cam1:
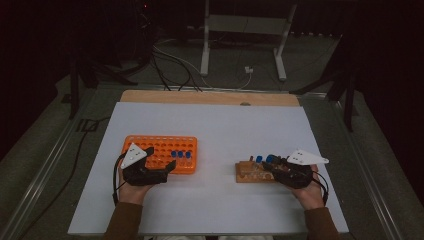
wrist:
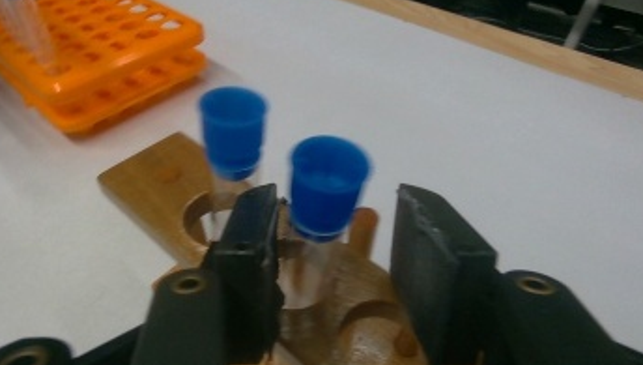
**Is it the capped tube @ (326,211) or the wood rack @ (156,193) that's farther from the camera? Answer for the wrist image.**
wood rack

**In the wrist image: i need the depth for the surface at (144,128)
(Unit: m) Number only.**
0.288

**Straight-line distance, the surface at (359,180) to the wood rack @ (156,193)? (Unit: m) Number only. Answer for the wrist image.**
0.084

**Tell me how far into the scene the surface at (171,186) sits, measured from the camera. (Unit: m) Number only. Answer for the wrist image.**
0.130

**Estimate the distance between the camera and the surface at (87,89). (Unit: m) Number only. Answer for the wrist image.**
0.251

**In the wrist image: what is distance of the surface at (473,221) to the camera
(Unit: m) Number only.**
0.236

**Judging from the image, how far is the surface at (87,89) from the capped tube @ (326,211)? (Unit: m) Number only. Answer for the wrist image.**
0.245

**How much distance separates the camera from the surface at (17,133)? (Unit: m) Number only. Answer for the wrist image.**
0.280

